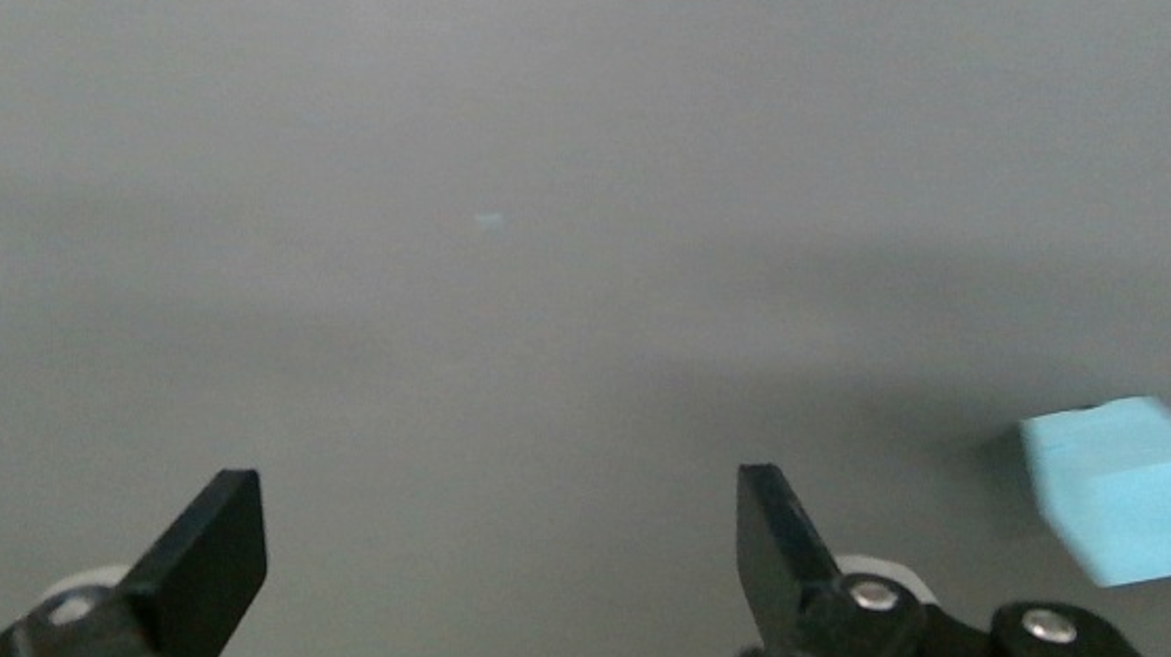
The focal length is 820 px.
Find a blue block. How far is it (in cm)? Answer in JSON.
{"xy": [1123, 471], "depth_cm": 37.9}
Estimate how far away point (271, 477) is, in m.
0.498
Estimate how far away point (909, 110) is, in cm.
40.9
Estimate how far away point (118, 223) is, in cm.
47.8
